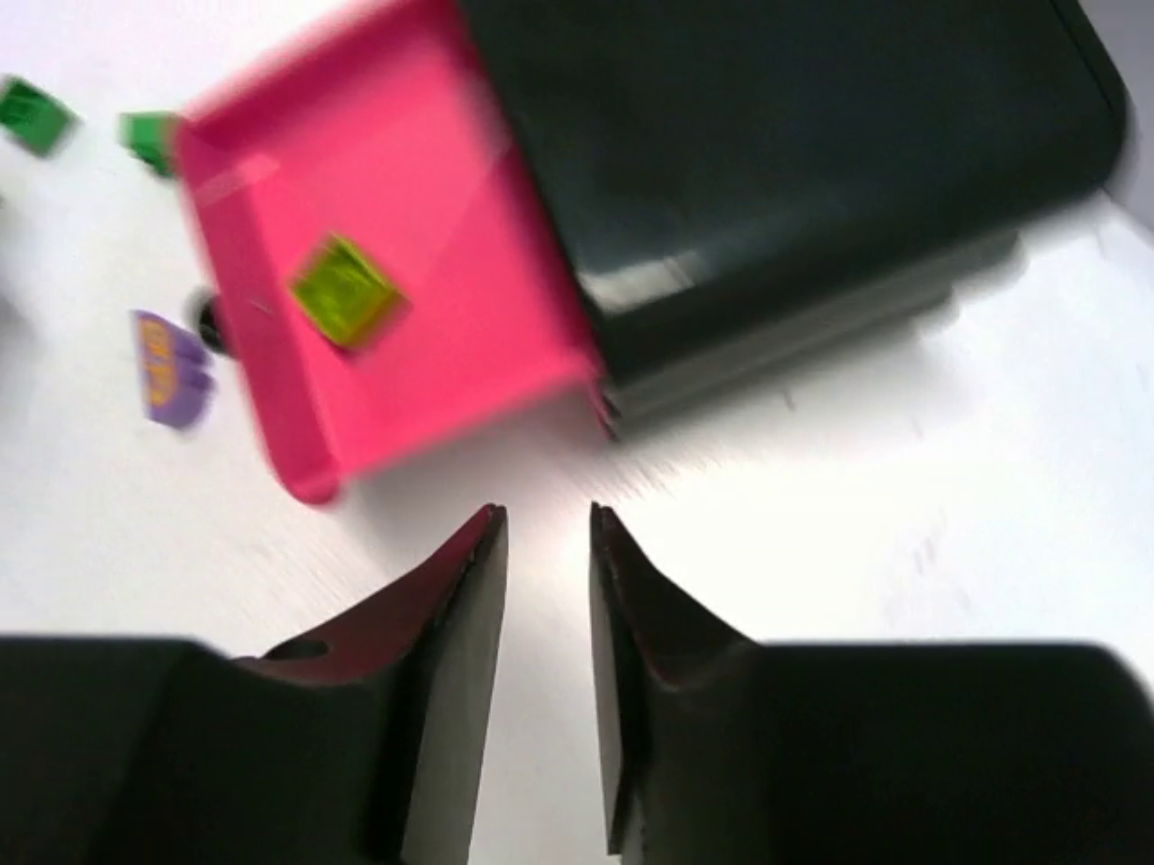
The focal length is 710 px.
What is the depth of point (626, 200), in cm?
22.6
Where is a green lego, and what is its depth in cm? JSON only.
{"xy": [343, 292], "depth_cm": 28.2}
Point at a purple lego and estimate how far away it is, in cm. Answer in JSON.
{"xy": [177, 382], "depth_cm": 38.4}
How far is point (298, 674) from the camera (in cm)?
6.5
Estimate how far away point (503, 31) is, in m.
0.237
